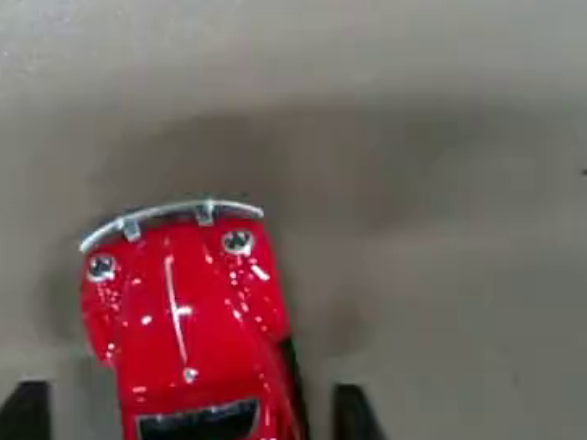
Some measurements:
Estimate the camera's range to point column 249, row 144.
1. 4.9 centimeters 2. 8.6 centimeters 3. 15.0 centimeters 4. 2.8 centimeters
3. 15.0 centimeters

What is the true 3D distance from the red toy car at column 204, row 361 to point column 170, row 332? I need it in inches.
0.4 inches

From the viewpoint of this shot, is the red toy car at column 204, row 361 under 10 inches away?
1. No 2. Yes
2. Yes

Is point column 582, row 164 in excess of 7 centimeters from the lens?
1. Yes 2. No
1. Yes

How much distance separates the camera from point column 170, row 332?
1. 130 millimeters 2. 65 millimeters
1. 130 millimeters

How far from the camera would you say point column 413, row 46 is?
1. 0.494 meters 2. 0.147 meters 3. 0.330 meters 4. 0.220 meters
2. 0.147 meters

